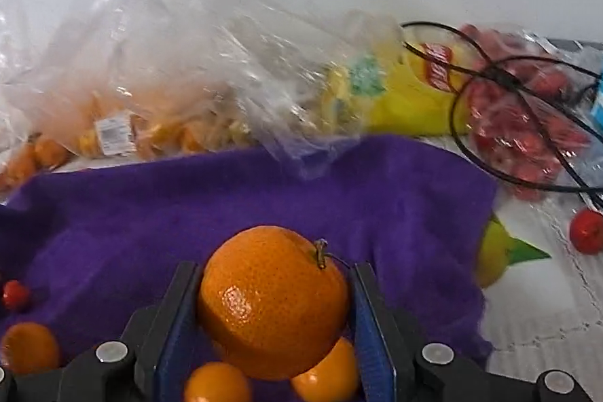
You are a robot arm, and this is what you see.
The red fruit located at (589, 234) lies at a distance from the tangerine located at (272, 295) of about 209 millimetres.
For the tangerine located at (272, 295), the width is 38 millimetres.
The picture puts the tangerine located at (272, 295) at a depth of 100 millimetres.
Measured from the camera, the red fruit located at (589, 234) is 194 millimetres away.
